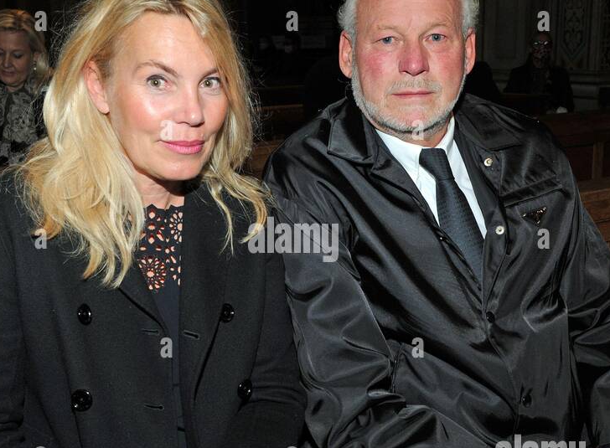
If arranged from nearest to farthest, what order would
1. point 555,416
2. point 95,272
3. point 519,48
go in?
1. point 95,272
2. point 555,416
3. point 519,48

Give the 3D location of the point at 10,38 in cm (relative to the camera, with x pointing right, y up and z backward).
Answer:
(-164, 103, -480)

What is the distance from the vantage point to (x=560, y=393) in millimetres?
1857

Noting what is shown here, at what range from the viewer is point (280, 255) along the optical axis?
180 centimetres

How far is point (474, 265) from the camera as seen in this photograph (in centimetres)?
185

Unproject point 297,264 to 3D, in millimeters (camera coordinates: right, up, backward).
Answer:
(-15, -86, -1810)

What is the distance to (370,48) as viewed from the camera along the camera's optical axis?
1.99 m

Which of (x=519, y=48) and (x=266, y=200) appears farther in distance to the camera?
(x=519, y=48)

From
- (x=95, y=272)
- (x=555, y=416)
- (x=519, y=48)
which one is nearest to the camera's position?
(x=95, y=272)

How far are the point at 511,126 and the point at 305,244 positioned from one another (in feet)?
2.06

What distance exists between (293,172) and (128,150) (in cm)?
41

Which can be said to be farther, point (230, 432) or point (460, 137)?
point (460, 137)

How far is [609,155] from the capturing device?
5817mm

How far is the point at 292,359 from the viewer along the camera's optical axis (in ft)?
5.90

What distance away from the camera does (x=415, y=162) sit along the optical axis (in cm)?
195

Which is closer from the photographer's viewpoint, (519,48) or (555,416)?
(555,416)

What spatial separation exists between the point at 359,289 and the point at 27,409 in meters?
0.71

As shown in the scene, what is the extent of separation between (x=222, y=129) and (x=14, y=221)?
492 millimetres

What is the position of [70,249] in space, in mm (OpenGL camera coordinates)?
(-431, -48, -1562)

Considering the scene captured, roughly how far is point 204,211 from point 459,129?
0.68 m

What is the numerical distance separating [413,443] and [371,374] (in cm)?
16

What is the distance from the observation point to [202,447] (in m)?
1.62

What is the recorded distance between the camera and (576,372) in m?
1.96
